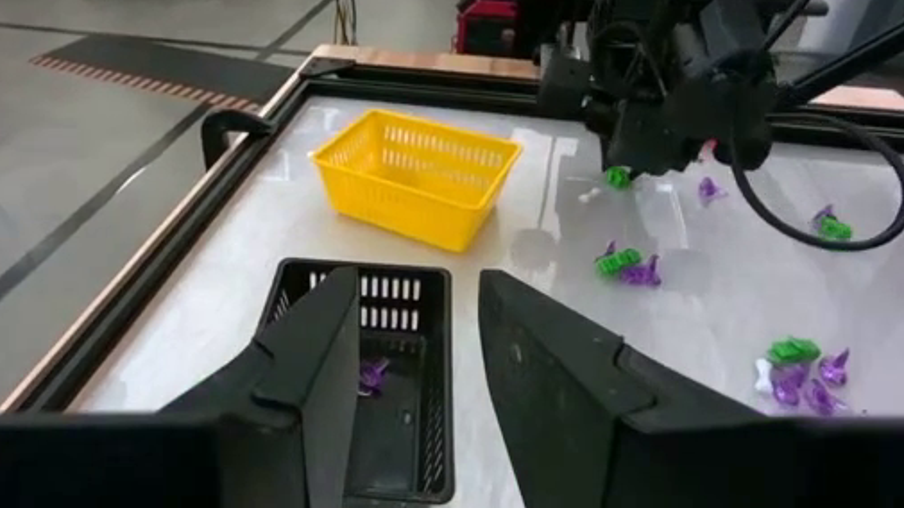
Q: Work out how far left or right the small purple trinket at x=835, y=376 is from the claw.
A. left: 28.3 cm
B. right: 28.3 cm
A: B. right: 28.3 cm
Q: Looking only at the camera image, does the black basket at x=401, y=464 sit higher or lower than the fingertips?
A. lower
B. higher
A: A. lower
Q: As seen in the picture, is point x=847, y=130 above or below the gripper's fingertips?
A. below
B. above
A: B. above
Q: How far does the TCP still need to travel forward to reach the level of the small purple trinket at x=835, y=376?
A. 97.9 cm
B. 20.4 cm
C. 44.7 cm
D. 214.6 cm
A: B. 20.4 cm
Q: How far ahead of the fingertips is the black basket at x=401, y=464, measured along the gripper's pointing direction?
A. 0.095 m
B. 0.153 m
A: B. 0.153 m
